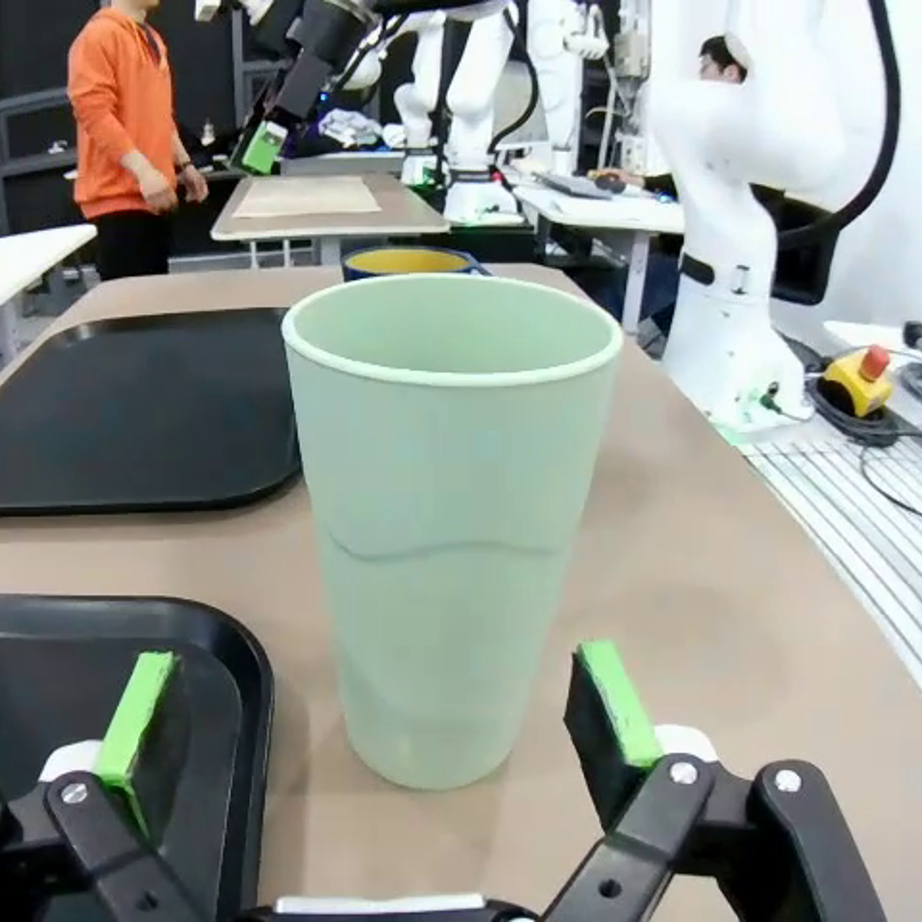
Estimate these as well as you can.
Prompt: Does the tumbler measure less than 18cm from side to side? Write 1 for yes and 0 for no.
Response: 1

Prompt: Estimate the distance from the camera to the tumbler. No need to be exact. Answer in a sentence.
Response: The tumbler lies at roughly 16cm from the camera.

